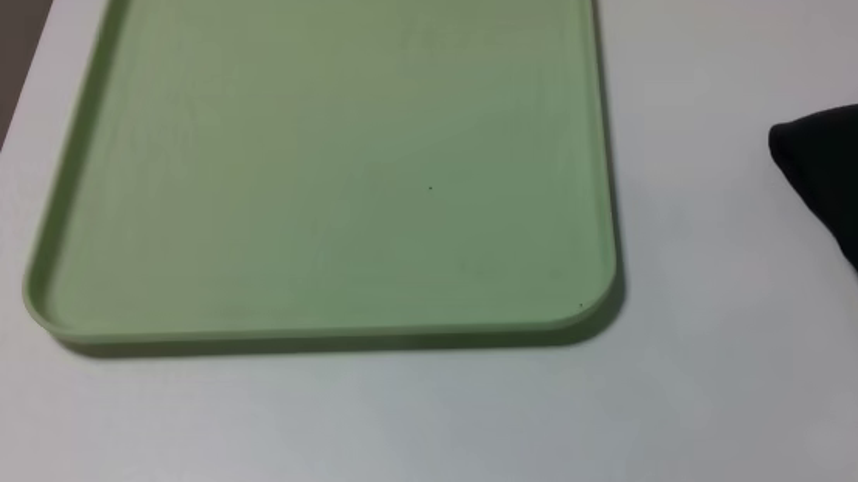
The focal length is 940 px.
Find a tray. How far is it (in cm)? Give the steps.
Location: (327, 137)
Endpoints: (61, 160), (609, 160)
Apparent span = 609 − 61 = 548 px
True span ≈ 26.8 cm
Depth = focal length × true span ÷ apparent span = 940 × 26.8 ÷ 548 = 46.0 cm
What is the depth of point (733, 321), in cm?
41.1
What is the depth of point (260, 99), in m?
0.49
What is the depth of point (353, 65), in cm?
50.1
